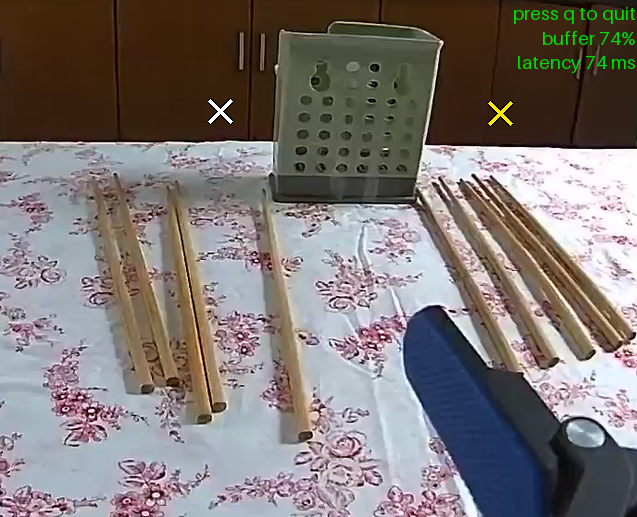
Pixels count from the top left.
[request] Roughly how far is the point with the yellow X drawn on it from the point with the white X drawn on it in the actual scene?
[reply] My estimate is 92.1 cm.
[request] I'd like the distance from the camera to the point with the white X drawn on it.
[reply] About 157.7 cm from the camera.
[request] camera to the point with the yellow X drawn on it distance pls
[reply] Around 179.3 cm.
